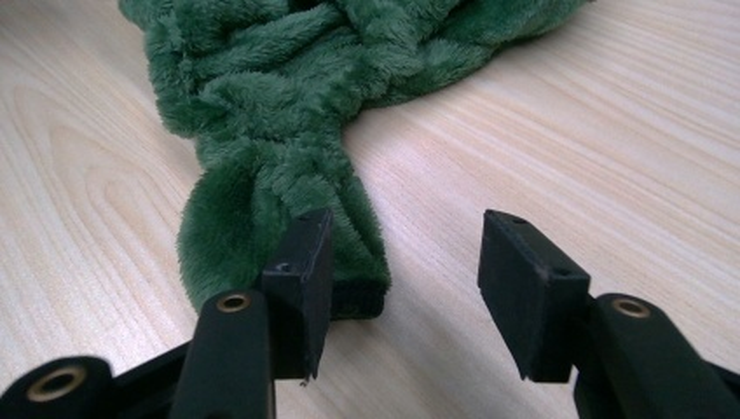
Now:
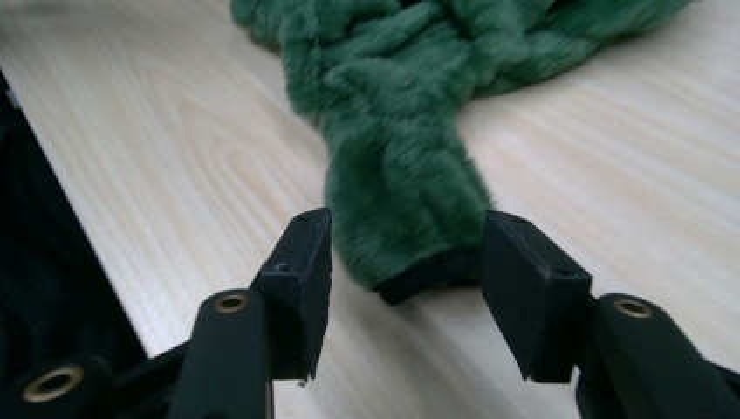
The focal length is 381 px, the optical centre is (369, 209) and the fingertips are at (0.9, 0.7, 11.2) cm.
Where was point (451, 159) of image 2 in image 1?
[325, 185]
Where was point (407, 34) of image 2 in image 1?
[297, 41]
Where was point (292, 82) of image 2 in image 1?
[162, 98]
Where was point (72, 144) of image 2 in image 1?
out of view
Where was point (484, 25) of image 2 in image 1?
[373, 35]
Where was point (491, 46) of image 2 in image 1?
[381, 57]
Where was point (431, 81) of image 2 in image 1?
[313, 95]
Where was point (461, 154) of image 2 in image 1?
[339, 177]
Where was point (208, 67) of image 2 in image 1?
[86, 82]
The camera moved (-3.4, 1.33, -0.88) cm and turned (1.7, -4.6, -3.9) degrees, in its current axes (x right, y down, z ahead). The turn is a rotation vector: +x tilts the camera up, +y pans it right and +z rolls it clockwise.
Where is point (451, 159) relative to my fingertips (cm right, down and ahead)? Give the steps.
Same point in image 1: (325, 185)
Lens distortion: small
Without the rotation = (325, 185) rotated by (-1.7, 4.6, 3.9) degrees = (357, 195)
Disparity in x = 357 - 451 = -94 px
Pixels from centre = 357 - 369 = -12 px
Depth = (focal length * move right - pixels from centre * move ahead) / disparity = (381 * (-3.4) - (-12) * (-0.88)) / (-94) = (-1295.4 - 10.56) / (-94) = -1305.96 / (-94) = 13.9 cm
Right of the camera = (x - centre x) * depth / focal length = (451 - 369) * 13.9 / 381 = 3.0 cm
Down from the camera = (y - centre y) * depth / focal length = (159 - 209) * 13.9 / 381 = -1.8 cm
From the fingertips = (right, down, depth) - fingertips = (3.0, -1.8, 13.9) - (0.9, 0.7, 11.2) = (2.1, -2.5, 2.7) cm
Between the fingers? no
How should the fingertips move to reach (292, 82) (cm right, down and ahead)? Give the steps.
Same point in image 1: (162, 98)
Lens distortion: small
Without the rotation = (162, 98) rotated by (-1.7, 4.6, 3.9) degrees = (209, 102)
Disparity in x = 209 - 292 = -83 px
Pixels from centre = 209 - 369 = -160 px
Depth = (focal length * move right - pixels from centre * move ahead) / disparity = (381 * (-3.4) - (-160) * (-0.88)) / (-83) = (-1295.4 - 140.8) / (-83) = -1436.2 / (-83) = 17.3 cm
Right of the camera = (x - centre x) * depth / focal length = (292 - 369) * 17.3 / 381 = -3.5 cm
Down from the camera = (y - centre y) * depth / focal length = (82 - 209) * 17.3 / 381 = -5.8 cm
From the fingertips = (right, down, depth) - fingertips = (-3.5, -5.8, 17.3) - (0.9, 0.7, 11.2) = (-4.4, -6.5, 6.1) cm
Between the fingers? no
